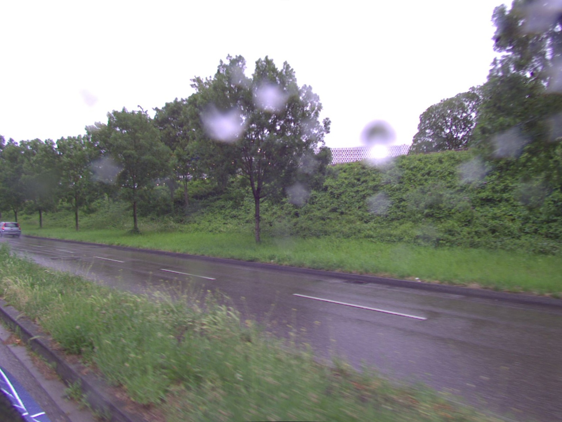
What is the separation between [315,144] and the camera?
1729 cm

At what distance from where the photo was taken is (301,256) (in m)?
12.9

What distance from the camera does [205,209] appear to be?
35.1 metres

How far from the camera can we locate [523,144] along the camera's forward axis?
8.45 meters

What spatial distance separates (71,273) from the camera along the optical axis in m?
8.26

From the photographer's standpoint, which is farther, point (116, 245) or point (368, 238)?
point (116, 245)

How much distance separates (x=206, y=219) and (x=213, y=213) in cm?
252

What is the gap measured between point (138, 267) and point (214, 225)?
16118 millimetres

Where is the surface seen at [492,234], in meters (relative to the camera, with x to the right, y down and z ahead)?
(8.72, 0.95, 14.29)

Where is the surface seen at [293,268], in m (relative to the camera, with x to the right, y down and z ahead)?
(0.43, 1.90, 11.89)

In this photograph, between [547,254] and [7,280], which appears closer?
[7,280]

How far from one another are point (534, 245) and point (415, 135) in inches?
1503

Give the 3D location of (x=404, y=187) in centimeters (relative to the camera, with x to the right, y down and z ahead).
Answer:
(783, -146, 2202)

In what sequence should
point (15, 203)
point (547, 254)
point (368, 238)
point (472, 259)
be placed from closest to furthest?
point (472, 259), point (547, 254), point (368, 238), point (15, 203)

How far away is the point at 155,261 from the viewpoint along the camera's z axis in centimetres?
1926

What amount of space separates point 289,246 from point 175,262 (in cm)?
583

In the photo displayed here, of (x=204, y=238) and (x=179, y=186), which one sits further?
(x=179, y=186)

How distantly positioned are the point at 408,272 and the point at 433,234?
6497 mm

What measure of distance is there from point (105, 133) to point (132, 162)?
114 inches

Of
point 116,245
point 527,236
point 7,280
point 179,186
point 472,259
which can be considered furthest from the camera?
point 179,186

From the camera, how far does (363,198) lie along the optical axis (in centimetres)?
2322

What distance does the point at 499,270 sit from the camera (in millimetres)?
9917

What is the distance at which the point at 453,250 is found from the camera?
1360 cm
